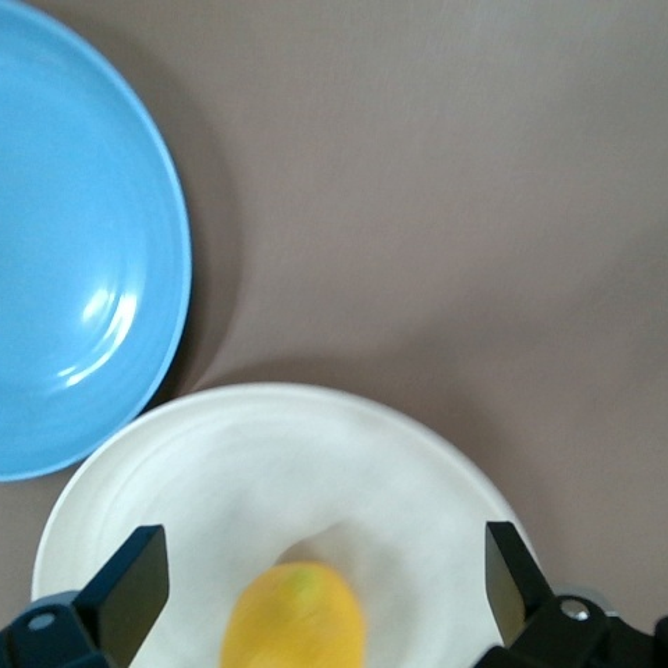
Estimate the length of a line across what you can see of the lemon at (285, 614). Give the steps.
Physical size: about 5.5 cm
Edges: (231, 614), (363, 614)
Size in pixels = 363 - 231 = 132 px
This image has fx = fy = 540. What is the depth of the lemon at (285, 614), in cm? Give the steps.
Depth = focal length * physical size / size in pixels = 540 * 5.5 / 132 = 22.5 cm
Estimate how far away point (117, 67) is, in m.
0.228
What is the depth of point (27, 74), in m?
0.228
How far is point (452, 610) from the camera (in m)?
0.248
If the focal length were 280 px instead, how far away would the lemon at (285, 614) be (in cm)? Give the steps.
Depth = focal length * physical size / size in pixels = 280 * 5.5 / 132 = 11.7 cm
